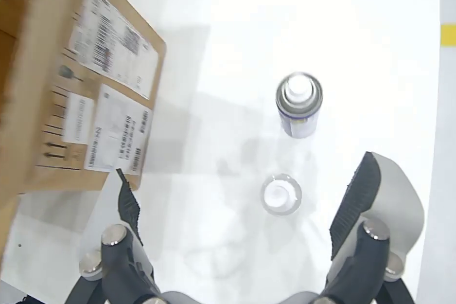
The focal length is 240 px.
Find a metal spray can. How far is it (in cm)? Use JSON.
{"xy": [299, 91], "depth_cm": 19.9}
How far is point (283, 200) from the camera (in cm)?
30.4
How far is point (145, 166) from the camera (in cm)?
35.4
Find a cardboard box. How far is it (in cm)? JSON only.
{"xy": [53, 65], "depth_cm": 21.6}
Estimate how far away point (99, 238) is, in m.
0.084
